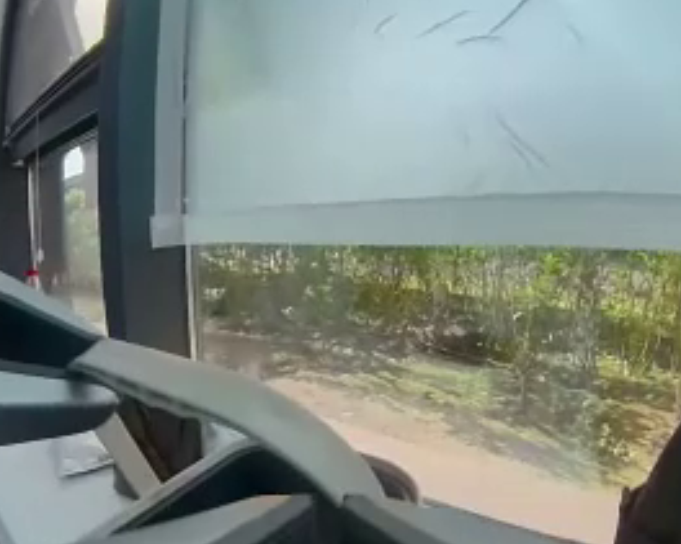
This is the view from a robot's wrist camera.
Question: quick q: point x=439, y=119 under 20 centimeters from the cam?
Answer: nope

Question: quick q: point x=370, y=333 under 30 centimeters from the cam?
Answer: nope

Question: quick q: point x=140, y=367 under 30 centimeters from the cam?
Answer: yep

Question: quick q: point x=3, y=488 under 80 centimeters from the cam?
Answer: yep

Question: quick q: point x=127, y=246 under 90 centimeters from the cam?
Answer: yep

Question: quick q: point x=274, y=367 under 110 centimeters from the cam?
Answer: yep

